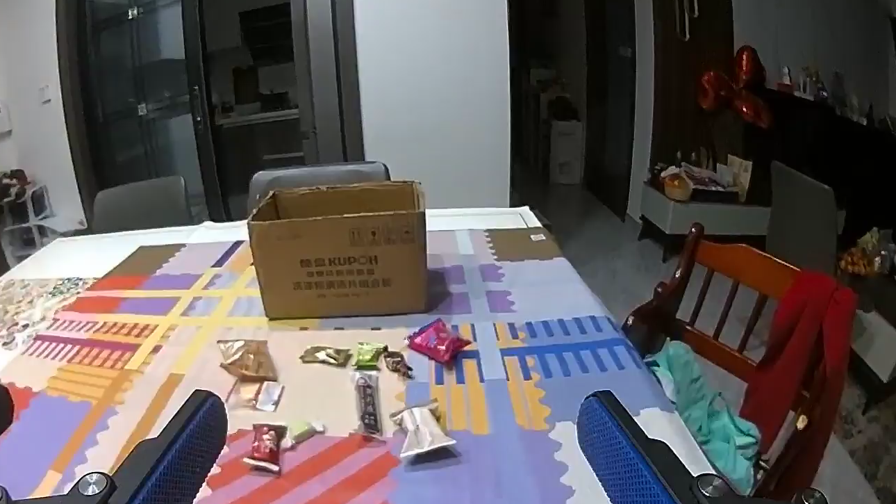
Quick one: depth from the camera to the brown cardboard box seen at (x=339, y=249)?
about 21.4 in

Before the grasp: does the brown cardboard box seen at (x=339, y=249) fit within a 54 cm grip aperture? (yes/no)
yes

